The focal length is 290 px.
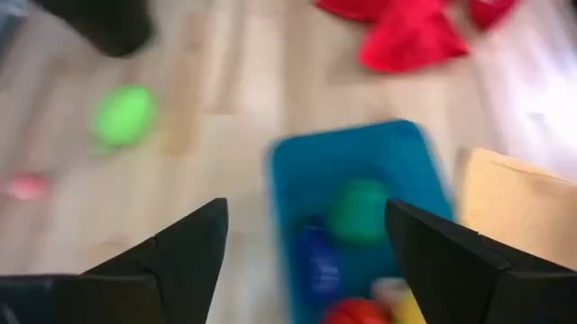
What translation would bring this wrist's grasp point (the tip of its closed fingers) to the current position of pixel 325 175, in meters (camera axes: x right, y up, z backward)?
(0.027, 0.006, -0.175)

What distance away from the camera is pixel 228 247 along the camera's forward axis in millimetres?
265

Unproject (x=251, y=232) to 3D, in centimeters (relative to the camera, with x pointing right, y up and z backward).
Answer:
(-3.2, -6.5, -26.9)

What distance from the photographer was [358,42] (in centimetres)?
35.1

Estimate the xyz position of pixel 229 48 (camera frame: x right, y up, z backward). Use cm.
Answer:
(-7.0, 14.0, -36.1)

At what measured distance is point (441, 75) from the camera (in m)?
0.325

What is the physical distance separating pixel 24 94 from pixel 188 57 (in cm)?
20.2

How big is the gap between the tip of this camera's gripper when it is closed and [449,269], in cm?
4.8

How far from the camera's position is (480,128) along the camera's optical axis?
0.297m

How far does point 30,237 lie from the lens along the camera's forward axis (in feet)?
0.914

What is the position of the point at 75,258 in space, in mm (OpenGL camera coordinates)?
(-195, -90, -268)

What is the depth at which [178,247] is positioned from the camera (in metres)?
0.067

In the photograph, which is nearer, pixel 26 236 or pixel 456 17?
pixel 26 236

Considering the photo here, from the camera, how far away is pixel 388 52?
12.65 inches

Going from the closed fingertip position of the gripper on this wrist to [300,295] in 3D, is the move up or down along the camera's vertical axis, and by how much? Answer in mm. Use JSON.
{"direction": "down", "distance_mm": 89}

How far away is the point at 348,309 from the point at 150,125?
0.268 m

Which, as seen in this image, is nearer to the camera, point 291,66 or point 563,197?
point 563,197

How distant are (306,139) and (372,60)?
14.7 cm

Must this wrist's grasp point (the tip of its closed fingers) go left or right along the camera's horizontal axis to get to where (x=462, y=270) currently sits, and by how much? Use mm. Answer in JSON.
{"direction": "right", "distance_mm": 32}

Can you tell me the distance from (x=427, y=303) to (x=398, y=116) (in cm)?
25.3

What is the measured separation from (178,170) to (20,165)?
0.576 ft

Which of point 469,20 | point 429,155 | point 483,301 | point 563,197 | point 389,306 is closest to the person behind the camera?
point 483,301

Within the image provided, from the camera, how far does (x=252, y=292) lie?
248mm

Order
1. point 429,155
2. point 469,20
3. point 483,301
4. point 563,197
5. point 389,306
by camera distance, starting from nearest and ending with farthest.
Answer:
1. point 483,301
2. point 389,306
3. point 429,155
4. point 563,197
5. point 469,20

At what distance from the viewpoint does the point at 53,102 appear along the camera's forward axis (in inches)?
13.52

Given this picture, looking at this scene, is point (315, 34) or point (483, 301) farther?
point (315, 34)

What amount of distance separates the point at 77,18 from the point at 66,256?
0.236 meters
